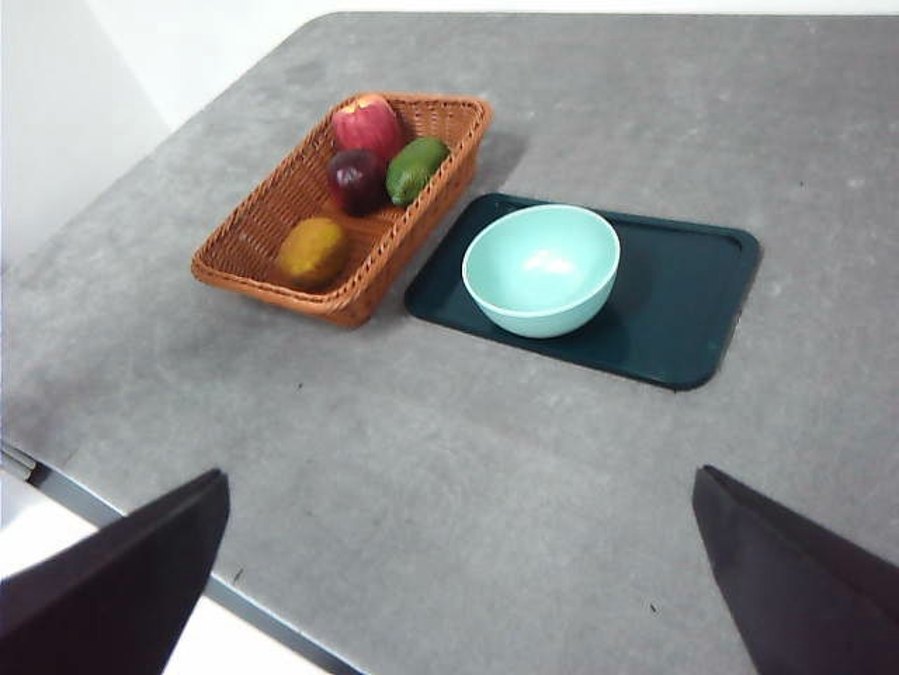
Input: Hey, is the mint-teal bowl at x=540, y=267 more than 93 centimetres away from the gripper's fingertips if you measure in a straight line?
Output: no
Input: Is the plate at x=673, y=296 located right of the jaws in this frame?
Output: yes
